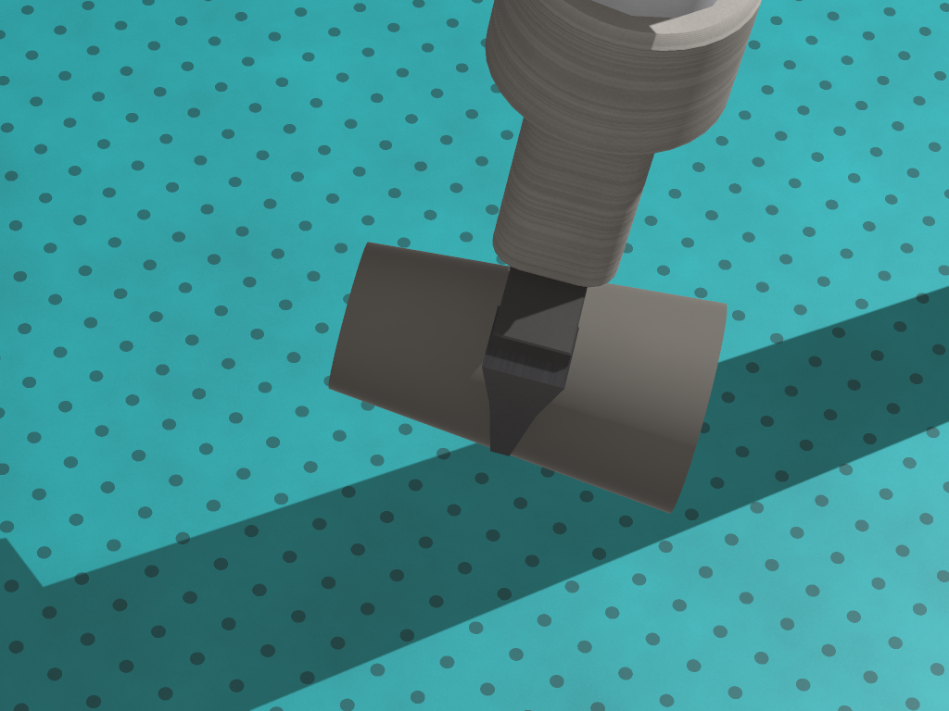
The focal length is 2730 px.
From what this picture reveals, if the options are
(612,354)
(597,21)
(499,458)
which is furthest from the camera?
(499,458)

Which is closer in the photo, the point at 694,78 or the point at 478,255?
the point at 694,78

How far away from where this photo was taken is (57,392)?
1185mm

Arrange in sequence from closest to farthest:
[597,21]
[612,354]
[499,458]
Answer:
1. [597,21]
2. [612,354]
3. [499,458]

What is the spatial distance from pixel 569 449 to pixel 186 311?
1.419 feet

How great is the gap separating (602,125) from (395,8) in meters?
0.636

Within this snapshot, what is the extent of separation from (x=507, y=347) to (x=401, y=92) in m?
0.557

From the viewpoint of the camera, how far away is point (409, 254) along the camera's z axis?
82.6 centimetres

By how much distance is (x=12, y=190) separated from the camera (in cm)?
124.7

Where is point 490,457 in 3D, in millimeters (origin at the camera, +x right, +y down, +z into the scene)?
(7, 44, 1181)

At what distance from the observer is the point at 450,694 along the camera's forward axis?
1.114m

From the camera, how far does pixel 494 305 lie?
812mm

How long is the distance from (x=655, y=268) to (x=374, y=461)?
0.168 meters

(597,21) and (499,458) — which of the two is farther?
(499,458)

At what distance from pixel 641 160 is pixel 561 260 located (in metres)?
0.046

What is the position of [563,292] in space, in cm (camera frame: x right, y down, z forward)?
(2.5, -1.8, 76.6)

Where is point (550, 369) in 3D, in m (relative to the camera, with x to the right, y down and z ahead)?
(0.021, 0.004, 0.756)

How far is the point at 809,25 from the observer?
1340 mm

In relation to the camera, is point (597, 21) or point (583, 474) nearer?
point (597, 21)

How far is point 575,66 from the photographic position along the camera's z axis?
0.692 metres

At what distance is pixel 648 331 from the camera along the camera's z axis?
810 millimetres

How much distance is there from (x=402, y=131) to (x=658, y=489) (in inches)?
19.57

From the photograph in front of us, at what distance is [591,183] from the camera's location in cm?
73.3
